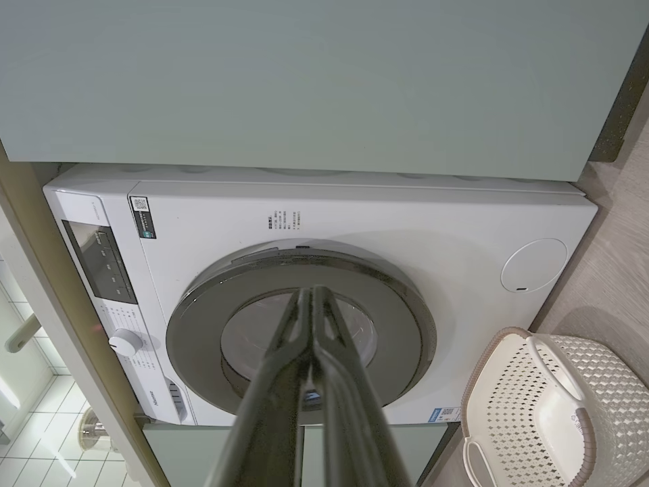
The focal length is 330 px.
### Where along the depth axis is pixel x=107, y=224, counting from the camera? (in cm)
Depth: 47.4 centimetres.

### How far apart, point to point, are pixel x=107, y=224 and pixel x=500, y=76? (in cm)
Approximately 56.7 centimetres.

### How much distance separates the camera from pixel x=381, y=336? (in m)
It's about 0.603 metres away.

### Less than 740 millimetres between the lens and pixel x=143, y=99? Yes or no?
Yes

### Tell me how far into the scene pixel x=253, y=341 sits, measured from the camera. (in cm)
I'd estimate 63.4 centimetres.

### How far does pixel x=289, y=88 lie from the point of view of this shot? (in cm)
I'd say 38.7 centimetres.

